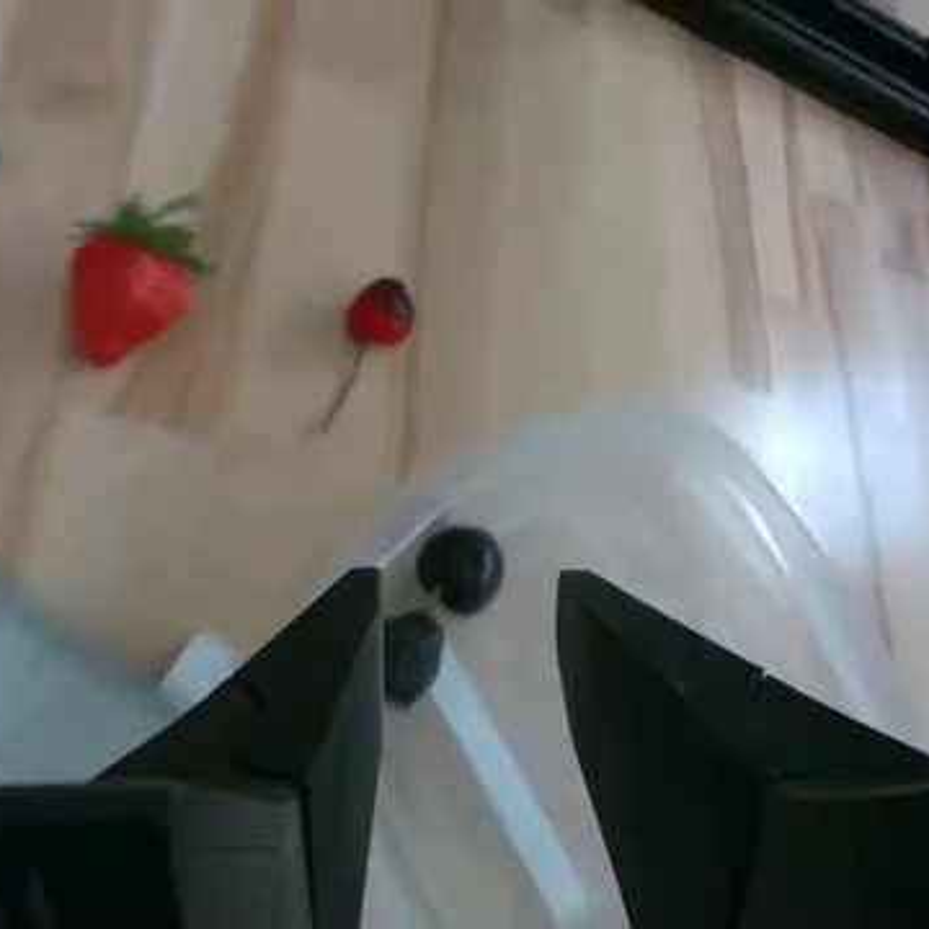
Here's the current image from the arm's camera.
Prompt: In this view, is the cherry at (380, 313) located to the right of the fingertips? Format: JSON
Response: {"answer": false}

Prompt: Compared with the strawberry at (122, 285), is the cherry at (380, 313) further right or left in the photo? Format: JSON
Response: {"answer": "right"}

